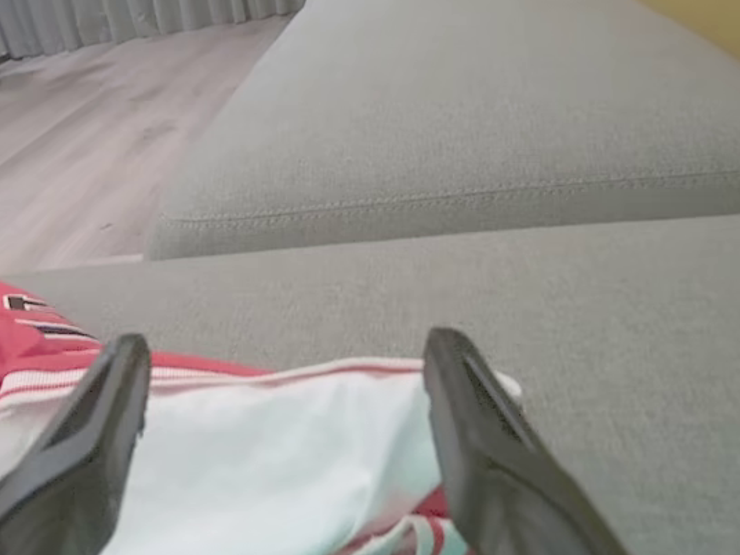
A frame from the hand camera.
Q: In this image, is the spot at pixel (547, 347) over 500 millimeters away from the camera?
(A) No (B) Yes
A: A
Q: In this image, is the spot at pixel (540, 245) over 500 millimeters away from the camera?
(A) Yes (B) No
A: B
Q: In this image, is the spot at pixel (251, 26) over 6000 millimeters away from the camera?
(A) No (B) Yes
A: A
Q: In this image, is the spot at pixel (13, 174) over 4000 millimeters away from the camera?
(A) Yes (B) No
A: B
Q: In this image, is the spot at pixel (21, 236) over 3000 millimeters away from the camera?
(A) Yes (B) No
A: B
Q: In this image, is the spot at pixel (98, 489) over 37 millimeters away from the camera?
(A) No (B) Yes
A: B
